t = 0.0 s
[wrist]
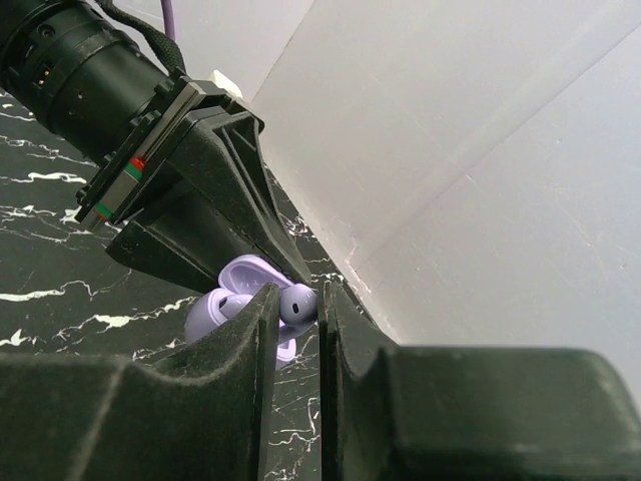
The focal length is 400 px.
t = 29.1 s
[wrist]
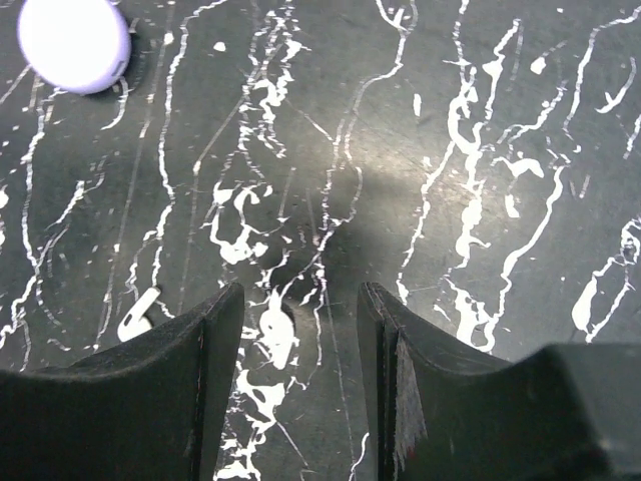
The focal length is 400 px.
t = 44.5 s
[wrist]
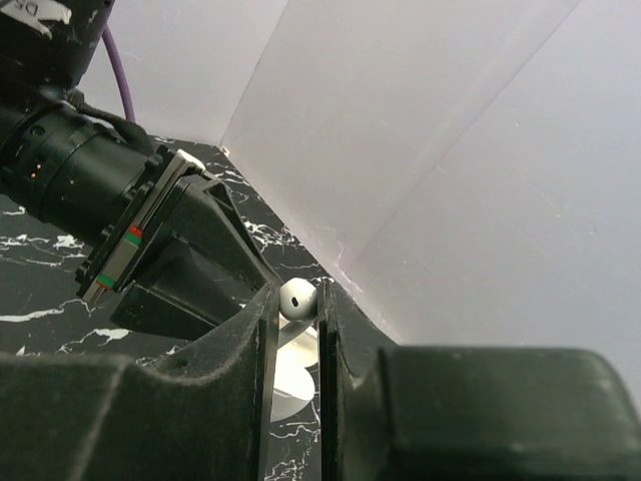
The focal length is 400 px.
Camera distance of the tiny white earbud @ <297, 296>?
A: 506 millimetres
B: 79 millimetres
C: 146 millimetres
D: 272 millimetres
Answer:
C
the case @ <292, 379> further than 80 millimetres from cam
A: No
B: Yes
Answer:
B
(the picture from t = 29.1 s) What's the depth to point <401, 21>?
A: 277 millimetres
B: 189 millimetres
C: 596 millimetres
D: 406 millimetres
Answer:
B
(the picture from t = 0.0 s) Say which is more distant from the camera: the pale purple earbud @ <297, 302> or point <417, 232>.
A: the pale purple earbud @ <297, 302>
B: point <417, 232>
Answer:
B
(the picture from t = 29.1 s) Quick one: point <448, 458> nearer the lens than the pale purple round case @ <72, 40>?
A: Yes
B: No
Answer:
A
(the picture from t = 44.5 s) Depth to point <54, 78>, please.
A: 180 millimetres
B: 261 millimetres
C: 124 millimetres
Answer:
A
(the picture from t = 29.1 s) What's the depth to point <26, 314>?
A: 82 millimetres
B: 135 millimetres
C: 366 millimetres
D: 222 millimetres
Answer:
D
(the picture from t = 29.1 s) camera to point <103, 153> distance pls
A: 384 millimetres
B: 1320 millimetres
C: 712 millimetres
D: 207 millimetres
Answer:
D
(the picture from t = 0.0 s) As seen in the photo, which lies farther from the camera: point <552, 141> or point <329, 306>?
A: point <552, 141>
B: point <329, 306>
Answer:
A
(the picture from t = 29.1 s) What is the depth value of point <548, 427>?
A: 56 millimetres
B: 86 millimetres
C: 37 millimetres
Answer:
C
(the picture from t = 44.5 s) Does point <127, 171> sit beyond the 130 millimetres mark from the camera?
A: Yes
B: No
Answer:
A
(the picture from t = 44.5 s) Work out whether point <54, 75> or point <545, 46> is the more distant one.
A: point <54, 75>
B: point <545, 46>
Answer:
B
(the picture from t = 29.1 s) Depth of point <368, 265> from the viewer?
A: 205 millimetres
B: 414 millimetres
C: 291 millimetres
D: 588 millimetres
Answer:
A
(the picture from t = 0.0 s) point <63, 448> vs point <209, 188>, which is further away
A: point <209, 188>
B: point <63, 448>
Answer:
A
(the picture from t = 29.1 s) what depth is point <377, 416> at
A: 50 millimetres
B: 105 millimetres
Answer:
B
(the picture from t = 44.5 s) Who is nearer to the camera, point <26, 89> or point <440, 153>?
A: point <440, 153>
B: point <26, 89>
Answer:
B
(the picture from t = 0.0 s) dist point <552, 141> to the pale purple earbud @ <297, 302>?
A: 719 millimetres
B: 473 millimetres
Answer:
B
